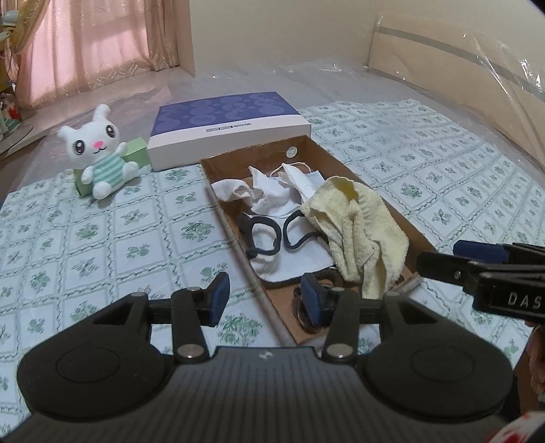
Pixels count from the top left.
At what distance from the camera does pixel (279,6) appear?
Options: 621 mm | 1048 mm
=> 1048 mm
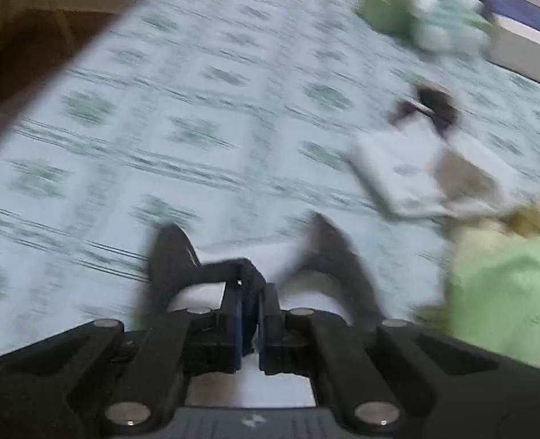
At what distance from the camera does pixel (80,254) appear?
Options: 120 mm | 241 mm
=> 241 mm
